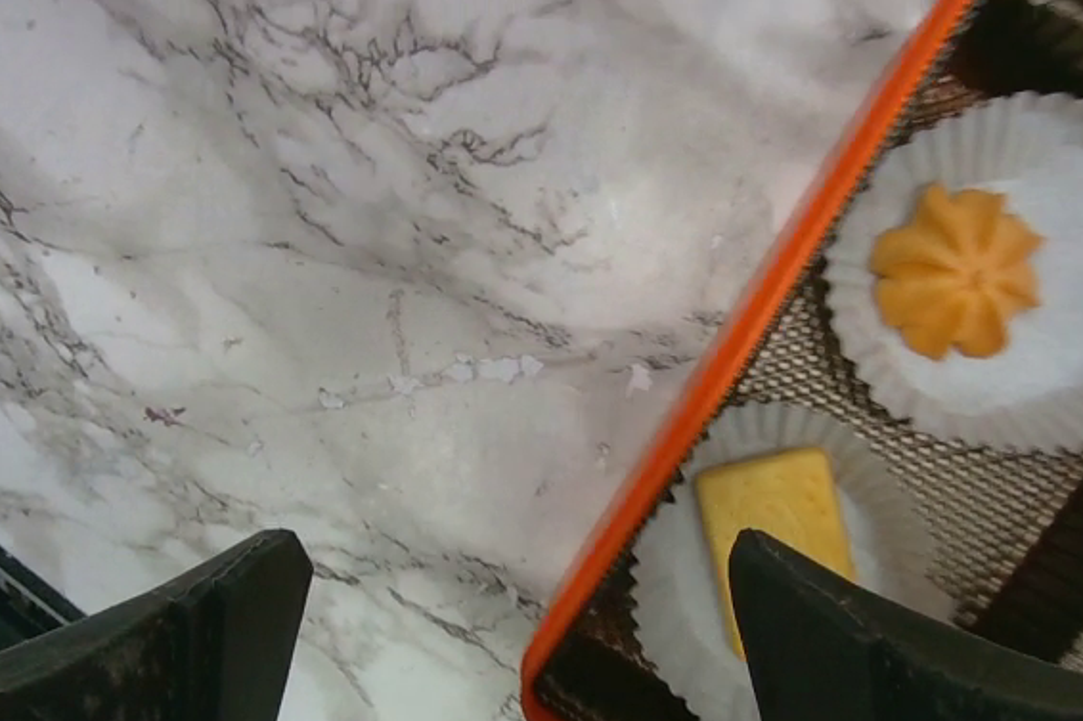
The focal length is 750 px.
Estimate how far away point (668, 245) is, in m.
0.213
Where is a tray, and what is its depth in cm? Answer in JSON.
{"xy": [1041, 534], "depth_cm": 20.7}
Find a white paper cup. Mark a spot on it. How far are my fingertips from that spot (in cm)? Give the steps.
Where the fingertips would meet: at (510, 551), depth ≈ 14.9 cm
White paper cup: at (1062, 155), depth ≈ 19.6 cm
Forward = object depth − fingertip depth = 19.6 − 14.9 = 4.7 cm
Right of the fingertips ≈ 14.4 cm
Down from the fingertips ≈ -9.8 cm
Distance = √(forward² + right² + down²) = √(4.7² + 14.4² + (-9.8)²) = 18.0 cm
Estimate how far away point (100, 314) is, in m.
0.242
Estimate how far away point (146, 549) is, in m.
0.249
